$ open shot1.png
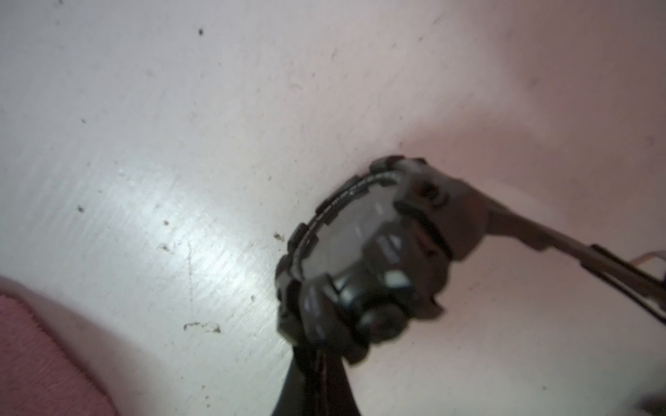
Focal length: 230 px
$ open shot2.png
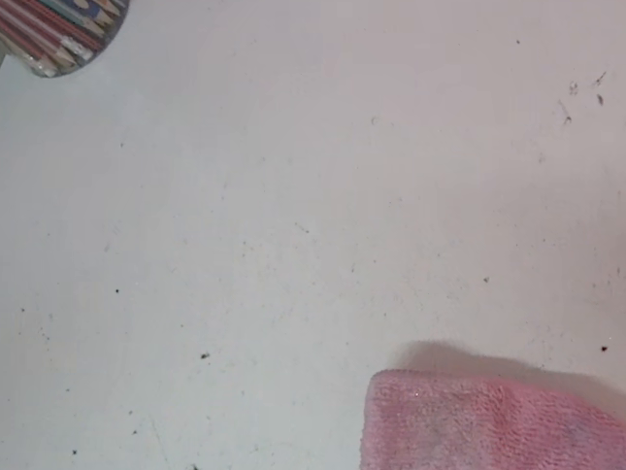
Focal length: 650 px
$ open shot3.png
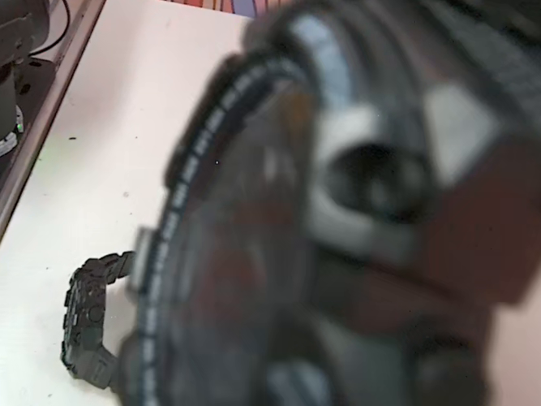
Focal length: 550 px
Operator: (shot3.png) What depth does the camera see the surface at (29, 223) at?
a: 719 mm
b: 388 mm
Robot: b
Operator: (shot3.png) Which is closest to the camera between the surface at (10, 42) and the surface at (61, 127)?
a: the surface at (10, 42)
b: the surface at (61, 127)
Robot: a
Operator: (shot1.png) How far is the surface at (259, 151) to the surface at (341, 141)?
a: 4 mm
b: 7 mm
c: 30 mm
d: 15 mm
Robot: c
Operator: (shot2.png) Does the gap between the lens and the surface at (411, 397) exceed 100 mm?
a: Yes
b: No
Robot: a
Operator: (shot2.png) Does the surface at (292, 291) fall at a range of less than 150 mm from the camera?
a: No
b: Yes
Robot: a
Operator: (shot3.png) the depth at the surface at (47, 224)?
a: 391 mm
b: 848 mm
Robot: a
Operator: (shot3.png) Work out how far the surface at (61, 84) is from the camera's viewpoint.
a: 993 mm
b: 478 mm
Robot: b
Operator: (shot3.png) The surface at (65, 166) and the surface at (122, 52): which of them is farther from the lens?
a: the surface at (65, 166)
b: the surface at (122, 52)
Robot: b
